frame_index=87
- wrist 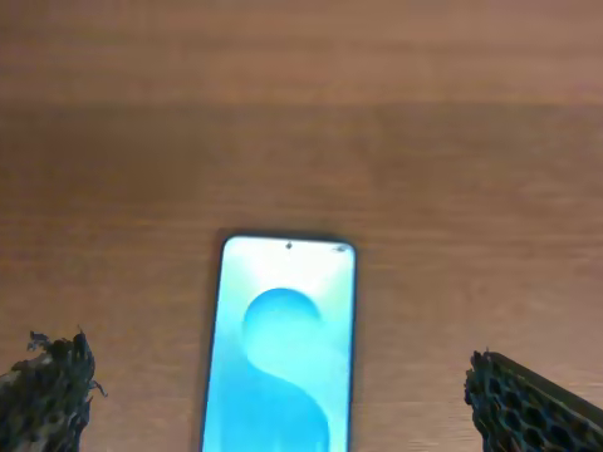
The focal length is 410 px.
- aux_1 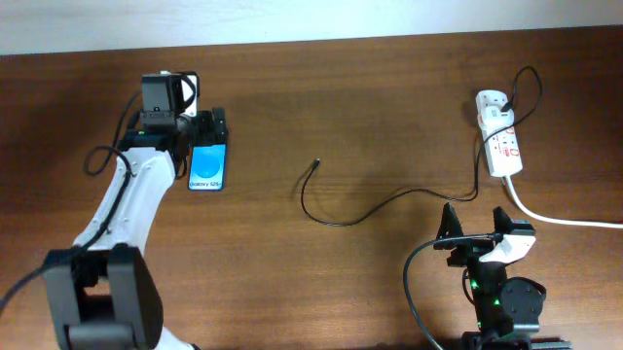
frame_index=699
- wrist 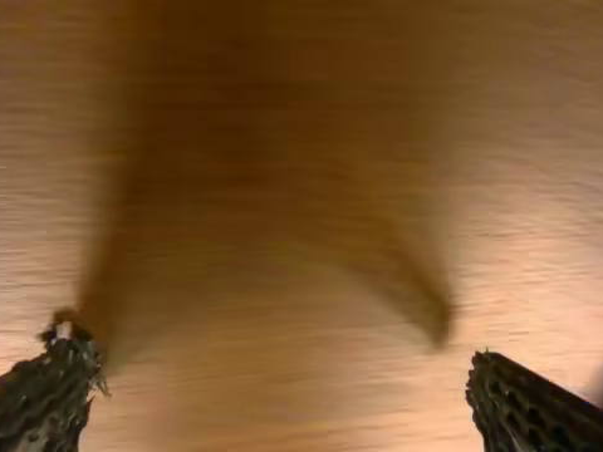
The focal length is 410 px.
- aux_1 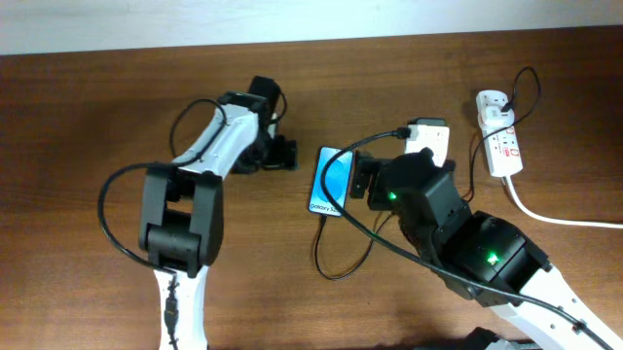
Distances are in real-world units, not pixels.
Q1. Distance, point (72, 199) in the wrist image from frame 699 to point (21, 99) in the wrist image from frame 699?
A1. They're about 0.8 inches apart.

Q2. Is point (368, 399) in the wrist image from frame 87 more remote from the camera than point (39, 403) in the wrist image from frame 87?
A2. yes

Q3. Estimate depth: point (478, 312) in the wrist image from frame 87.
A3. It's about 9.3 inches away.

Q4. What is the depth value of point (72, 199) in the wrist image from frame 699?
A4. Approximately 3.3 inches.

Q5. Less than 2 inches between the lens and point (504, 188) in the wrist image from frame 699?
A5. no

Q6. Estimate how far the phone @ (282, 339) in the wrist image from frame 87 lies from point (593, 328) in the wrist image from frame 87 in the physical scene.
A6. They're about 7.0 inches apart.

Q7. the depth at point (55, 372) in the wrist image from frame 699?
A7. About 3.0 inches.

